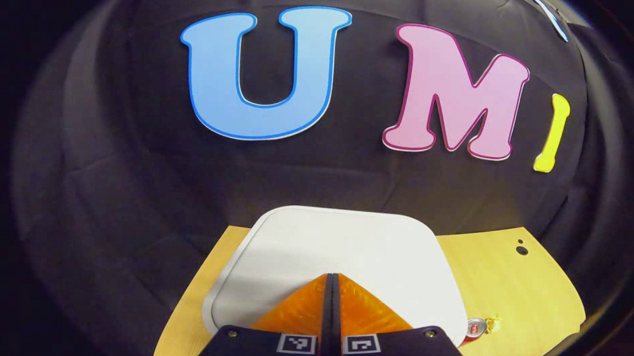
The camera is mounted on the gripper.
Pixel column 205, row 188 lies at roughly 48.6 centimeters from the camera.
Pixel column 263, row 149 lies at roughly 42.4 centimeters from the camera.
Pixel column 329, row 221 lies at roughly 24.6 centimeters from the camera.
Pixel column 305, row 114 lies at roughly 38.3 centimeters from the camera.
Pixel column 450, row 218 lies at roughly 52.4 centimeters from the camera.
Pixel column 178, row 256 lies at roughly 59.3 centimeters from the camera.
